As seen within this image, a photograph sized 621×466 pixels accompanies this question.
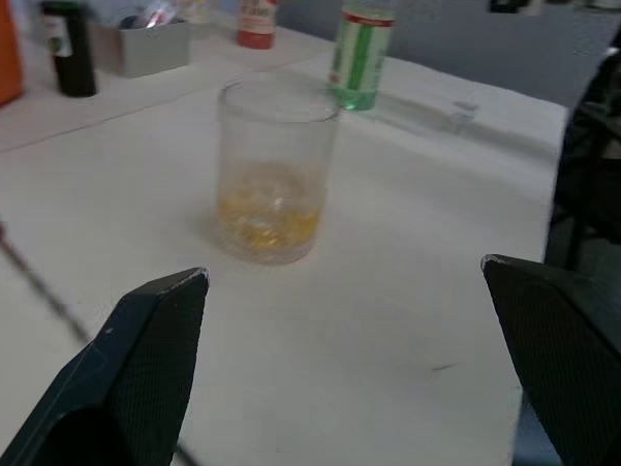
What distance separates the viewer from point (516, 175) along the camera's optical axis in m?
0.410

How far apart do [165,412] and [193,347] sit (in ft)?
0.063

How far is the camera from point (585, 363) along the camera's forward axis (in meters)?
0.065

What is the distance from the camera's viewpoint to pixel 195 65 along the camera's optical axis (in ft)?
1.808

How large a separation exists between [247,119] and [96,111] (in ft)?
0.847

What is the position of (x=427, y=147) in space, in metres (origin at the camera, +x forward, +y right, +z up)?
(0.433, 0.123, 0.090)

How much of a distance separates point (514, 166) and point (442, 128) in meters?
0.099

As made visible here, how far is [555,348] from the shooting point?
73 mm

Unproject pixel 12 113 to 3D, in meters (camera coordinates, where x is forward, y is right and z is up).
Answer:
(0.364, -0.267, 0.108)

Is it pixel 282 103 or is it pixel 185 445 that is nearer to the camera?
pixel 185 445

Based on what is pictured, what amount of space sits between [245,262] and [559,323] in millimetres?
194

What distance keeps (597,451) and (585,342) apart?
0.053ft

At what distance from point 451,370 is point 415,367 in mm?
18

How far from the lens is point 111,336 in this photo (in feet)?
0.217

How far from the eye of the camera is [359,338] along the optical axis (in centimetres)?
21.2

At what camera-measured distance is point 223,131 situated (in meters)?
0.221

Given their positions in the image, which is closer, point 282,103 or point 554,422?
point 554,422

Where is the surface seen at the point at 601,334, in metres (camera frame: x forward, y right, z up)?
(0.063, 0.045, -0.016)

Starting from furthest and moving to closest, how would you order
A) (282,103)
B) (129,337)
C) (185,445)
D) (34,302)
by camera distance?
1. (282,103)
2. (34,302)
3. (185,445)
4. (129,337)

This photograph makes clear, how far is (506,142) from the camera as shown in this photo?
0.481 meters

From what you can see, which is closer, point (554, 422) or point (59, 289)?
point (554, 422)

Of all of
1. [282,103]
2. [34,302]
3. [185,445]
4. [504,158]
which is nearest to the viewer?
[185,445]

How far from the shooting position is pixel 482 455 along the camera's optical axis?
16.9 centimetres
